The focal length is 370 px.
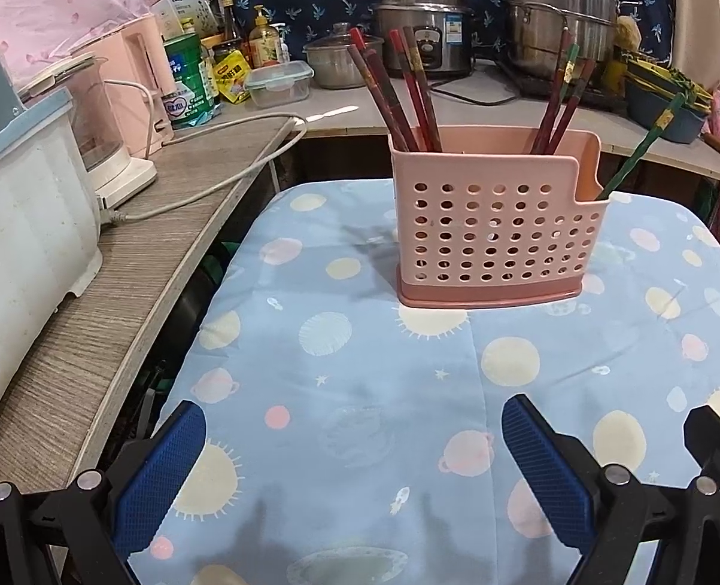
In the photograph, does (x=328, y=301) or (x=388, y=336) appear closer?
(x=388, y=336)

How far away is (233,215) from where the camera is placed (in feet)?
1.65

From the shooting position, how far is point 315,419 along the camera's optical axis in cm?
25.9

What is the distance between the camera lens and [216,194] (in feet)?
1.27

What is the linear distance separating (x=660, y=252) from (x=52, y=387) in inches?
25.43

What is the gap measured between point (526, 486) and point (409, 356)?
13.8cm

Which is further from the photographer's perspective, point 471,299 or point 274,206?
point 274,206

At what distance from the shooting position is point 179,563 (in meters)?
0.18

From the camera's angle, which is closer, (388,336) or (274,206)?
(388,336)

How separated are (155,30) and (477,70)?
2.633 feet

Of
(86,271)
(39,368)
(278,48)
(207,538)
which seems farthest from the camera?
(278,48)

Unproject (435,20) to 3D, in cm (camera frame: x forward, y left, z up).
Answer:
(64.0, -17.1, 60.3)

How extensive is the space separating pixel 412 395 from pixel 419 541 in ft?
0.36

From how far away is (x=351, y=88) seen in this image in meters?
0.74

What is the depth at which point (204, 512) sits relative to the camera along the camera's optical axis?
209 millimetres

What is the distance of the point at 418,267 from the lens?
11.83 inches

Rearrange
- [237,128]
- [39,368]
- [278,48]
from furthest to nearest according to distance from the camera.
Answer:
[278,48]
[237,128]
[39,368]

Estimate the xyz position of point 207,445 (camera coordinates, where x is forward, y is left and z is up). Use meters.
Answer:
(0.247, 0.115, -0.117)

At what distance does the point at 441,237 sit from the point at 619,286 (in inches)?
8.37

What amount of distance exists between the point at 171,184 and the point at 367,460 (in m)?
0.41

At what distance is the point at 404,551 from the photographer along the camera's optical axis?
186 mm

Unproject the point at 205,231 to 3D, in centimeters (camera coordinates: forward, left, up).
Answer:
(33.7, 15.2, 6.0)

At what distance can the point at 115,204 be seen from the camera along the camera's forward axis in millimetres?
389
